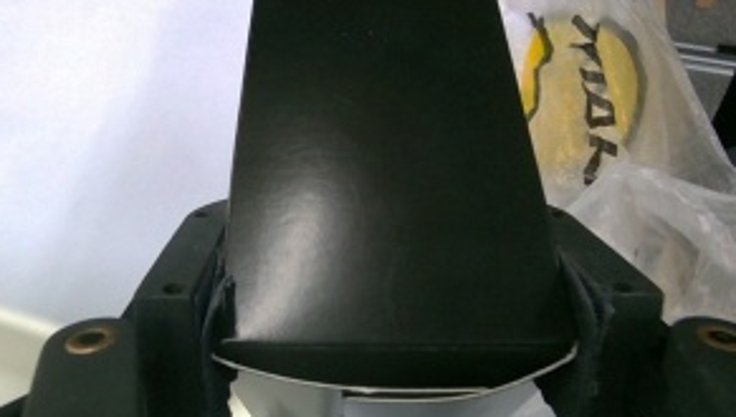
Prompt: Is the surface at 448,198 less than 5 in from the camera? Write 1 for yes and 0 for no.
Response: 1

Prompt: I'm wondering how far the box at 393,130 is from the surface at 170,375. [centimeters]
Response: It's about 5.4 cm.

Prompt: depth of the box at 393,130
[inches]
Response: The depth is 3.8 in.

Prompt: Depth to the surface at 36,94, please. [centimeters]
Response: Approximately 31.4 cm.

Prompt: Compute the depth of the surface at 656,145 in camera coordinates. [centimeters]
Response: 26.9 cm.

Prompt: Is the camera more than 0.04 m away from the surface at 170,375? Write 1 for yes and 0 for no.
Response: 1

